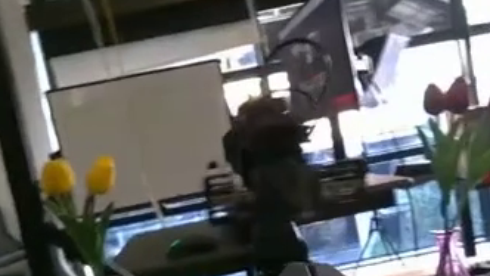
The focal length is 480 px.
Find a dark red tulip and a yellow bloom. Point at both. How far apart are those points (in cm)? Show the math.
Dark red tulip: at (434, 98), depth: about 62.7 cm
Yellow bloom: at (101, 177), depth: about 57.7 cm
Offset across the image: about 43.3 cm
Depth offset = 62.7 - 57.7 = 5.0 cm
Total distance = sqrt(offset across the image^2 + depth offset^2) = sqrt(43.3^2 + 5.0^2) = 43.6 cm
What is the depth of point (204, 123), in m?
3.380
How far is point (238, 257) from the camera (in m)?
1.128
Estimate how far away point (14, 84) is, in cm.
71.7
